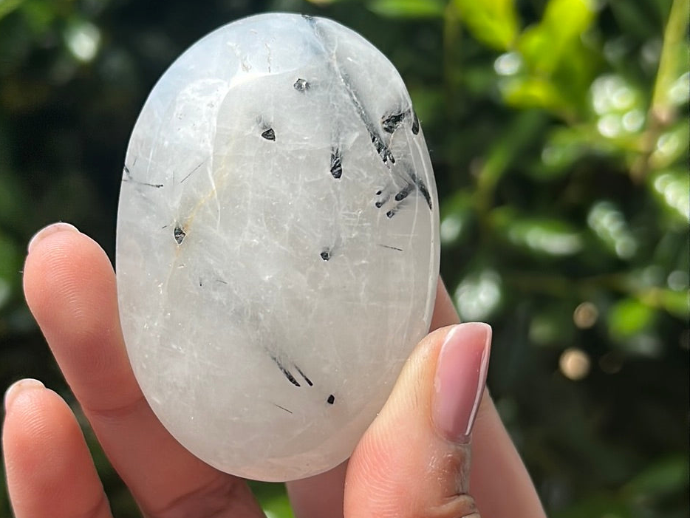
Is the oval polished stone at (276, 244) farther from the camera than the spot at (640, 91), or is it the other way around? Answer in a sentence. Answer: In this photo, of the oval polished stone at (276, 244) and the spot at (640, 91), the more distant one is the spot at (640, 91).
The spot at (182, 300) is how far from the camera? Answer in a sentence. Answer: Along the camera's viewing axis, the spot at (182, 300) is 16.1 centimeters out.
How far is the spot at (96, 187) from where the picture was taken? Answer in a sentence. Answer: The range from the camera to the spot at (96, 187) is 22.0 centimeters.
